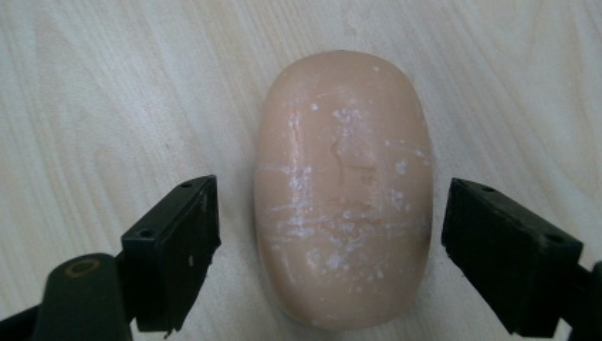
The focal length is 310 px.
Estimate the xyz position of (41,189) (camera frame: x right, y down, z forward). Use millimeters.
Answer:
(-99, 7, 117)

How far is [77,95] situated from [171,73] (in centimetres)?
3.7

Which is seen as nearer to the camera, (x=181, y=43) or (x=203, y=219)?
(x=203, y=219)

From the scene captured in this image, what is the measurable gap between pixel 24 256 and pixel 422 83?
16.6 centimetres

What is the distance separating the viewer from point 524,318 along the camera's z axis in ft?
0.213

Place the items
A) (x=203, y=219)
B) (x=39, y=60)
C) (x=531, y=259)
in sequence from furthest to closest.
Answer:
(x=39, y=60)
(x=203, y=219)
(x=531, y=259)

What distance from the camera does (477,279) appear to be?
79 mm

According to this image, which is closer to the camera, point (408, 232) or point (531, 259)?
point (531, 259)

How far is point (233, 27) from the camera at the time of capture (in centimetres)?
11.9

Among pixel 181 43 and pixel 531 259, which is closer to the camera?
pixel 531 259

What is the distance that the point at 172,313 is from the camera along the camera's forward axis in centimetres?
6.6

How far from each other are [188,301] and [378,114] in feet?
0.242

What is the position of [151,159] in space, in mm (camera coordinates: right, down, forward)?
(-57, -4, 118)

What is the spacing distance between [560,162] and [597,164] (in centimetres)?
1.4

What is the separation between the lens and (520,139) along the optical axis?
12.0cm

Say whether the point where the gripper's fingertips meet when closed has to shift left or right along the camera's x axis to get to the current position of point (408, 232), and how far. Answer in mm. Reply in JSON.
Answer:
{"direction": "right", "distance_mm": 24}

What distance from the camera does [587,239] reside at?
12.0 centimetres

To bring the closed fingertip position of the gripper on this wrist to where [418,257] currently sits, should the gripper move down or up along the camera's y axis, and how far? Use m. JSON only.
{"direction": "down", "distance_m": 0.021}

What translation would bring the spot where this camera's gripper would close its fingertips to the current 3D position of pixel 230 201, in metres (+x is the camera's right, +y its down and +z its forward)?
(-0.036, 0.005, 0.006)

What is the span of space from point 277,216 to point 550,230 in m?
0.066

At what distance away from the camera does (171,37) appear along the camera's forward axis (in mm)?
118

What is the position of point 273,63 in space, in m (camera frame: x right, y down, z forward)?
(-0.010, -0.041, 0.119)

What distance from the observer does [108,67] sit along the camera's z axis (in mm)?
118

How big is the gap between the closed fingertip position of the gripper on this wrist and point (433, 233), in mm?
47

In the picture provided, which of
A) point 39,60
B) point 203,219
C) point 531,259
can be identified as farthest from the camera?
point 39,60

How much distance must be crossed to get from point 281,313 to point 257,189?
5.2cm

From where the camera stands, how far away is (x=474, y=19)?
12.0 centimetres
